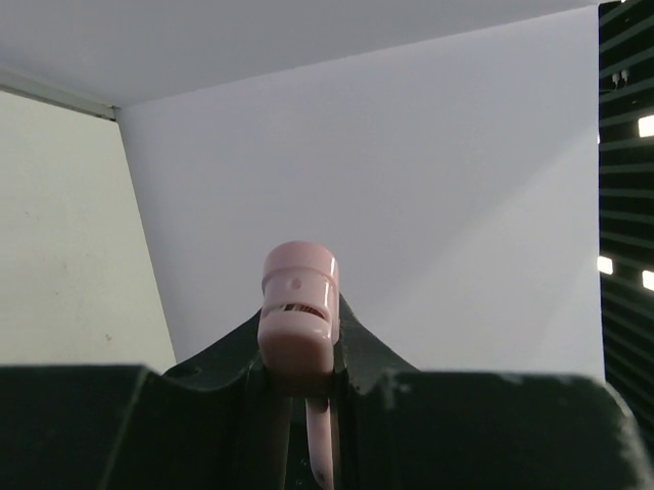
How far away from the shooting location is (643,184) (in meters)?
2.479

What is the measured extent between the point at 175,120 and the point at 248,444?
34.48 inches

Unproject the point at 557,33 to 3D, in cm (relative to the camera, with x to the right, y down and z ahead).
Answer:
(44.1, -41.0, 75.2)

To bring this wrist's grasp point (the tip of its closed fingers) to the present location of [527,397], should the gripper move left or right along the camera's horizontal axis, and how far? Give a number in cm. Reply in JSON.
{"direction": "right", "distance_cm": 2.1}

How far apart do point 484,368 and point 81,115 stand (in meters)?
0.924

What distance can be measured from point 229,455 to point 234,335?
0.039 meters

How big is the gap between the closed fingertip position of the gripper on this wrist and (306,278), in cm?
5.2

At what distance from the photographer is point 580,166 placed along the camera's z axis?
788 millimetres

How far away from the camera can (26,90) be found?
587 mm

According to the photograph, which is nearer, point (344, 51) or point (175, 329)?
point (344, 51)

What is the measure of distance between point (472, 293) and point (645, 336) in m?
2.774

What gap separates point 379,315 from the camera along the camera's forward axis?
2.815 feet

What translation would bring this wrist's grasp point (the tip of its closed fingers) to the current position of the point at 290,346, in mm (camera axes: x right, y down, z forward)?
(-2, 4, -61)

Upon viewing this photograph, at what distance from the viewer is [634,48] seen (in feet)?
7.749

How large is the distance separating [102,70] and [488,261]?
78.7 cm

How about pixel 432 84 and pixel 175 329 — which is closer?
pixel 432 84

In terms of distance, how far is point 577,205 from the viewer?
799mm

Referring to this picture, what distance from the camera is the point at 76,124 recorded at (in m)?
0.674

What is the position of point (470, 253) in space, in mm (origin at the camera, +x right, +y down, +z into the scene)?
(301, 8, 827)

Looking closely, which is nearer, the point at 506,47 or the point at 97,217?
the point at 97,217

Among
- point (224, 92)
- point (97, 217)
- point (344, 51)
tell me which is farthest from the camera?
point (224, 92)

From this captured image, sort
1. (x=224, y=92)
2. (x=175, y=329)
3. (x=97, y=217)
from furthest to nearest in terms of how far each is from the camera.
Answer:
(x=175, y=329), (x=224, y=92), (x=97, y=217)

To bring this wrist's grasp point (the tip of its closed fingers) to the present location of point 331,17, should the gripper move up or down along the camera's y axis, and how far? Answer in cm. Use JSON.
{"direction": "up", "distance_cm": 37.0}

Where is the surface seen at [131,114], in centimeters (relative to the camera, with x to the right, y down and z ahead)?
(-40.6, -28.3, 83.6)

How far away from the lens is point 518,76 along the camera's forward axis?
0.768 meters

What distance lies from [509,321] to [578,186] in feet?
1.000

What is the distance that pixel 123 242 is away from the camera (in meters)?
0.750
